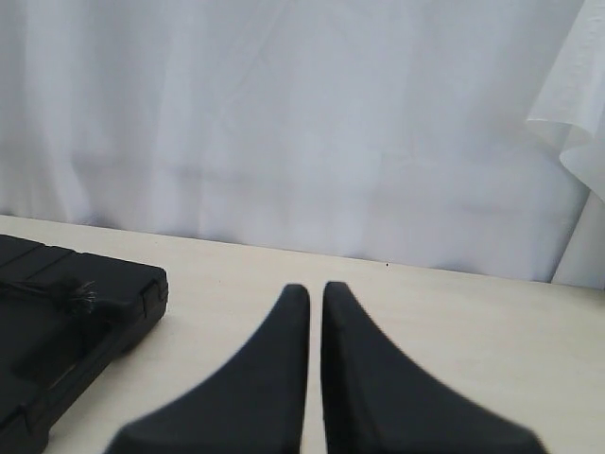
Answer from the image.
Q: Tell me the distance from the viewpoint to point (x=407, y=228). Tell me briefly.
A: 28.2 in, roughly.
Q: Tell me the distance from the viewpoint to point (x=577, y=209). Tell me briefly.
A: 27.2 in, roughly.
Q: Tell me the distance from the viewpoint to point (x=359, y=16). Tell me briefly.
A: 23.9 in, roughly.
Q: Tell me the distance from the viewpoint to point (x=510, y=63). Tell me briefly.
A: 24.4 in, roughly.
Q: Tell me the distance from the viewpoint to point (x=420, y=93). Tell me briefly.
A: 25.2 in, roughly.
